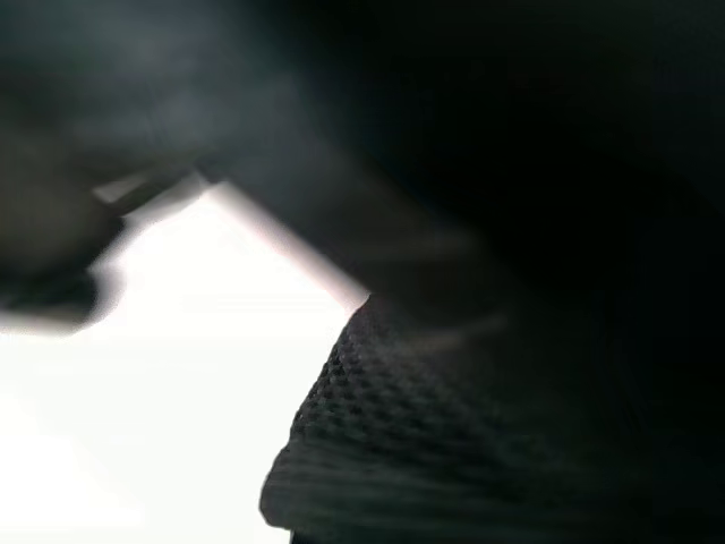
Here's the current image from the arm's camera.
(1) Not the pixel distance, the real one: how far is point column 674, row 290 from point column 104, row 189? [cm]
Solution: Close to 12.5 cm.
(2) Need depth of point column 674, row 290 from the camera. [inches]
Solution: Approximately 2.9 in.
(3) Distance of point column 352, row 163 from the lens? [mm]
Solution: 105 mm from the camera.
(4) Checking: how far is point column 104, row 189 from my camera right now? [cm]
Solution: Roughly 11.2 cm.
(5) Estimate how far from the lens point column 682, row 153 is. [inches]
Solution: Its depth is about 2.9 in.
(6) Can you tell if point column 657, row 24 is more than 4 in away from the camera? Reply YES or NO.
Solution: NO
